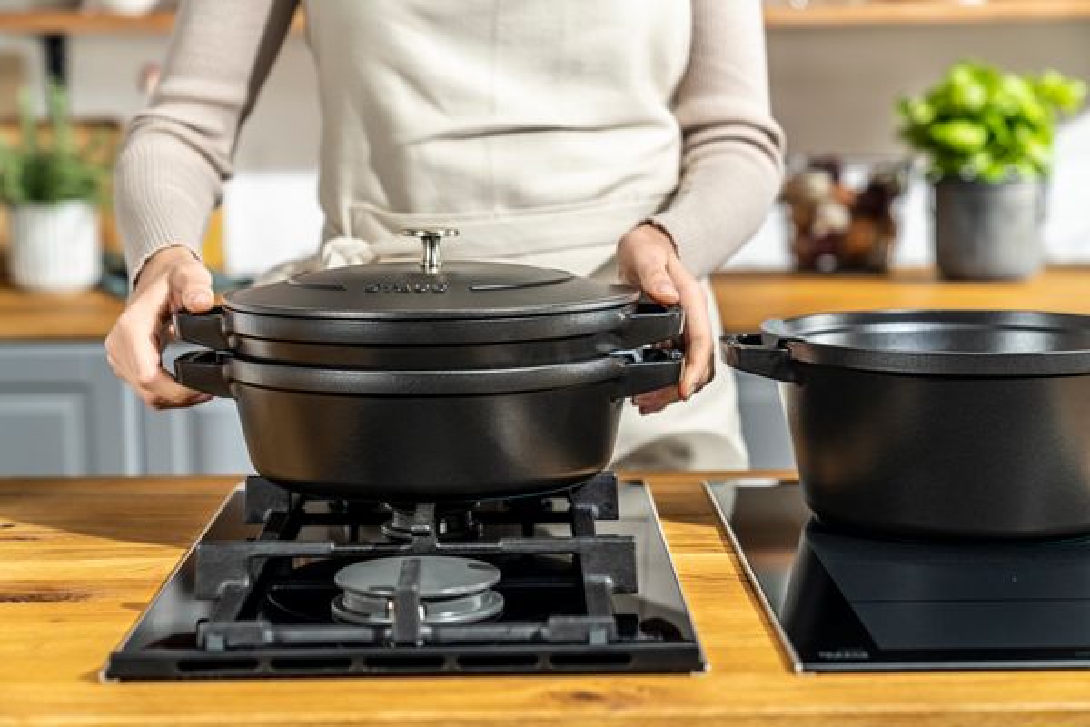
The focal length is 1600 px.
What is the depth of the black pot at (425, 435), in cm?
85.6
